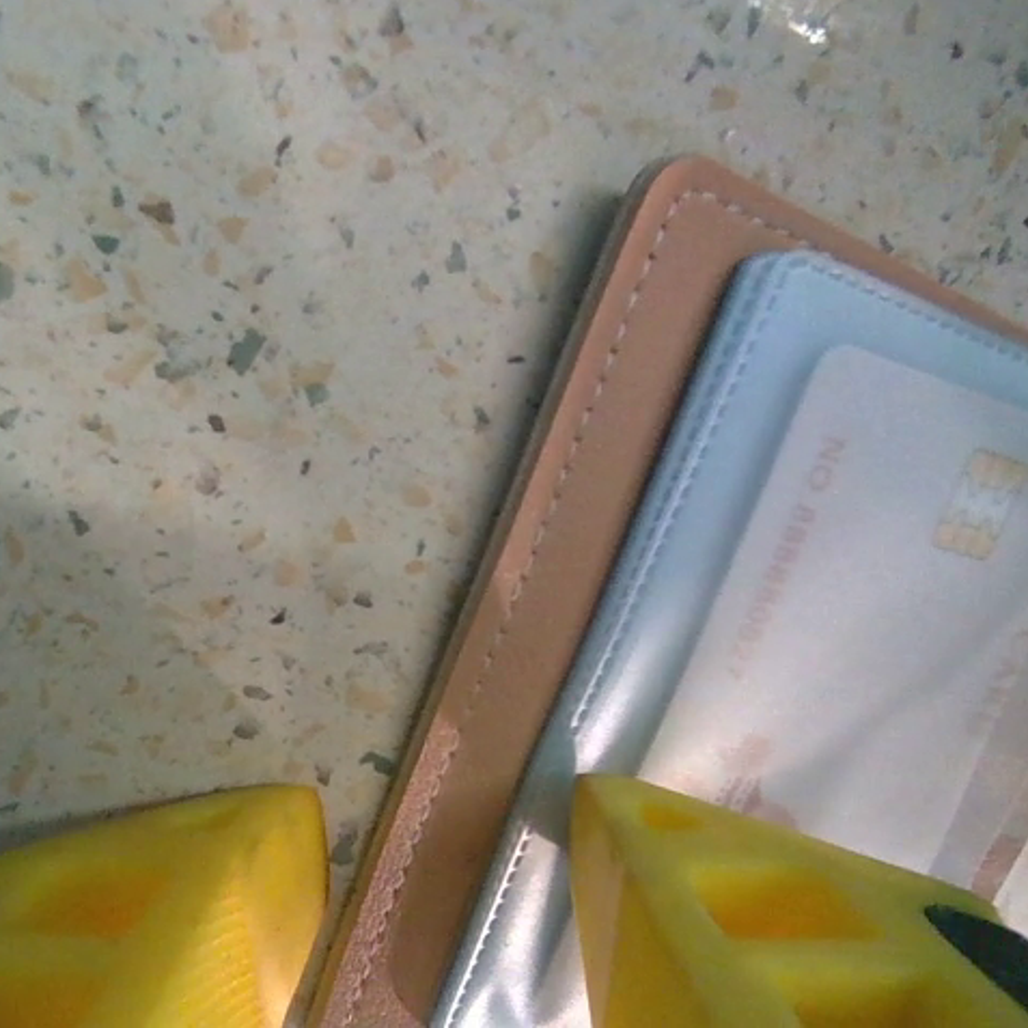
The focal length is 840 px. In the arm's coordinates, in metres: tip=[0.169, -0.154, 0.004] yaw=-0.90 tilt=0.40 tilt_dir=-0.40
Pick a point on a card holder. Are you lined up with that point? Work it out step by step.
Card holder: pixel (796, 307)
Going straight down, the gripper lands at: (431, 817)
Gap right in the image: about 0.031 m
Gap up in the image: about 0.056 m
Image right, in the arm's axes = (cos(yaw), sin(yaw)) = (cos(-0.90), sin(-0.90)) = (0.622, -0.783)
Image up, in the arm's axes = (-sin(yaw), cos(yaw)) = (0.783, 0.622)
Move = gap right * image right + gap up * image up = 0.031 * (0.622, -0.783) + 0.056 * (0.783, 0.622) = (0.063, 0.011) m
Target = tip + move = (0.169, -0.154) + (0.063, 0.011) = (0.232, -0.143) m
Distance to move = sqrt(0.063^2 + 0.011^2) = 0.064 m
Lined up (within 0.02 m)? 0.064 >= 0.02, so no
